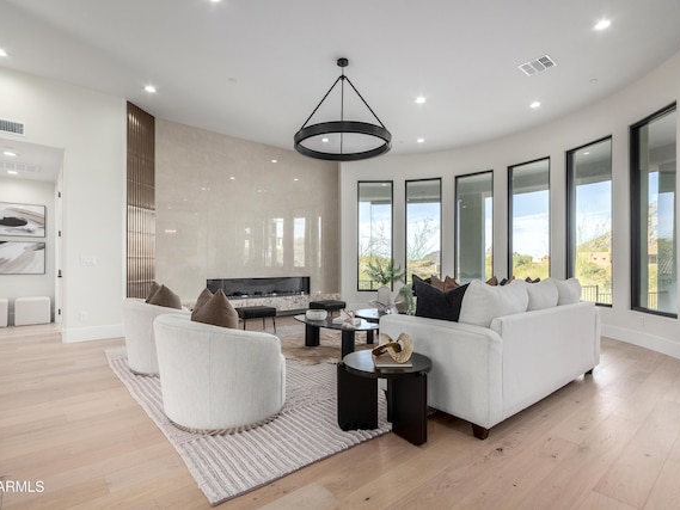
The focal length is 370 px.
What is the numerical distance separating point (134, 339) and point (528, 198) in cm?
652

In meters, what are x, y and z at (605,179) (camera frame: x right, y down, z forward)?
(3.93, -1.12, 5.43)

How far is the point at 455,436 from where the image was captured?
233 cm

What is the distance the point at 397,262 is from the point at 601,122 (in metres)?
4.32

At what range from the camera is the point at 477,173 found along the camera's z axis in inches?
291

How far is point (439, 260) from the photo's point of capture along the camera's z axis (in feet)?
25.7

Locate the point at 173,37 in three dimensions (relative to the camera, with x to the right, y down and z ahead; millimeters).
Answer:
(-1727, -2261, 3813)

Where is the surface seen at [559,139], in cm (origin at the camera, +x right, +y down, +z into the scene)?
(361, -190, 601)

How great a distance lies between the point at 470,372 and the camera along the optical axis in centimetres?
229

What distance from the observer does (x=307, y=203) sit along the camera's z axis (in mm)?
7966

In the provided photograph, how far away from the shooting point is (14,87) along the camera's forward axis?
4.51 meters

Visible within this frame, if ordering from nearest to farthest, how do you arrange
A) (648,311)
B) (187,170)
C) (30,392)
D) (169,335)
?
1. (169,335)
2. (30,392)
3. (648,311)
4. (187,170)

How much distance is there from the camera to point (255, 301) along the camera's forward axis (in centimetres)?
702

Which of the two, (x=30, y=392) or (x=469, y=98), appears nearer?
(x=30, y=392)

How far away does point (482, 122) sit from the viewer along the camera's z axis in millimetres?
6184

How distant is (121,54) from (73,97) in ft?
4.50

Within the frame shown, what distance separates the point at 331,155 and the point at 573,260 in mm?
4275

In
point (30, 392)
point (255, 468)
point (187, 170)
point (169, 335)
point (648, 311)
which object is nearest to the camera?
point (255, 468)

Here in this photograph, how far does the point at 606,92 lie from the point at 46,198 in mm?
9256

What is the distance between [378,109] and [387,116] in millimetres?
357

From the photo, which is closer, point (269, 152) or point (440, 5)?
point (440, 5)

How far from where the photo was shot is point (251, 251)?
715cm

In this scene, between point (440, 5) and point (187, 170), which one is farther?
point (187, 170)
